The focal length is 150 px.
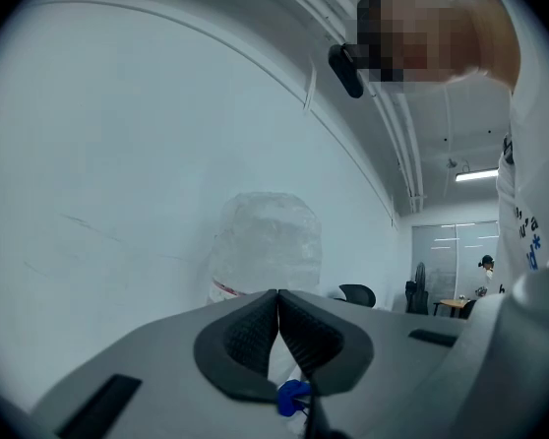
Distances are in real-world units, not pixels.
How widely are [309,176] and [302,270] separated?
0.573 m

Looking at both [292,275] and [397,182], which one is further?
[397,182]

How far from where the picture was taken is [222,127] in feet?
1.479

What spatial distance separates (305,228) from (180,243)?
0.320 metres

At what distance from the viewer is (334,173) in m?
0.893

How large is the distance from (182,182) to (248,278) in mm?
321

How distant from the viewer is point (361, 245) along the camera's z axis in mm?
1117

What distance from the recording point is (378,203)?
159.0 cm

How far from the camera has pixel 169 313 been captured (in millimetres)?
307

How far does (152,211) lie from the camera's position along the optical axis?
0.315 meters

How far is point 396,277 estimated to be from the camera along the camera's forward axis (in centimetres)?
231.7

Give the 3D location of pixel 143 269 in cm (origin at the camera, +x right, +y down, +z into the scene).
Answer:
(-32.4, 12.3, 28.7)

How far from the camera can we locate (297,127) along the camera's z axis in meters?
0.707

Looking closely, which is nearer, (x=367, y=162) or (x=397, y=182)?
(x=367, y=162)

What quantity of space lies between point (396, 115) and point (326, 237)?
1510mm

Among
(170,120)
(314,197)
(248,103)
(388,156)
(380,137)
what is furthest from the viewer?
(388,156)

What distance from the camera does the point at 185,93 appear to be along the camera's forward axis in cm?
36.5

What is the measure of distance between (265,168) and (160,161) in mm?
352

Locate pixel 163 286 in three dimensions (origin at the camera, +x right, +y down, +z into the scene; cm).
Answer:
(-28.4, 17.4, 31.2)

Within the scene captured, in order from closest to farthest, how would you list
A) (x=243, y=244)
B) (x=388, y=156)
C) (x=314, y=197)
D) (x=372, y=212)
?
(x=243, y=244) → (x=314, y=197) → (x=372, y=212) → (x=388, y=156)

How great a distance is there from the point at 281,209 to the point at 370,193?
60.91 inches

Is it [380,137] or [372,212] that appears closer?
[372,212]

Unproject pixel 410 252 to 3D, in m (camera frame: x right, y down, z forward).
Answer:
(3.123, 0.764, 2.655)
